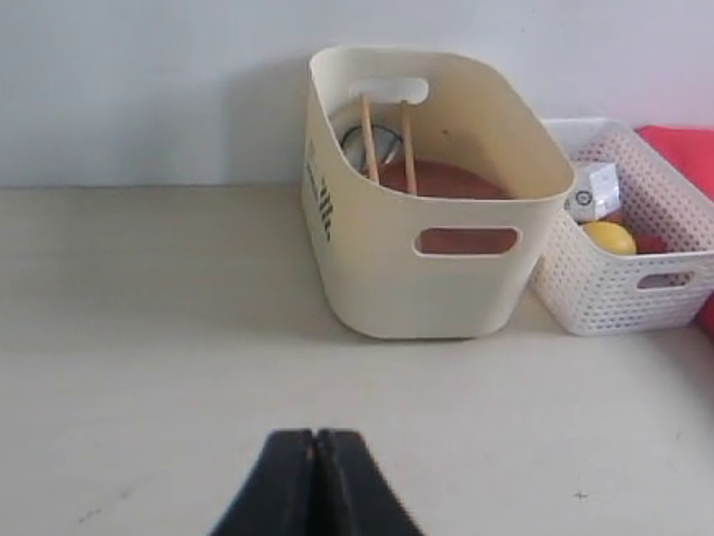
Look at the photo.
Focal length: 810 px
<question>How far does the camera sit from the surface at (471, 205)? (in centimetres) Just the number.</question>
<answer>55.0</answer>
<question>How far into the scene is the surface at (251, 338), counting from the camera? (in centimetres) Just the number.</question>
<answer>61.9</answer>
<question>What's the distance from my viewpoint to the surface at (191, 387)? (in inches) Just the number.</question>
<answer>22.5</answer>
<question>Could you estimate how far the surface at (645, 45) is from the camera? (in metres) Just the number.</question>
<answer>0.805</answer>
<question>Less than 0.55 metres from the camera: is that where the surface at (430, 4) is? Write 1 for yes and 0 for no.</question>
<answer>0</answer>
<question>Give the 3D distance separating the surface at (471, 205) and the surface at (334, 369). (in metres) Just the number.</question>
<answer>0.162</answer>
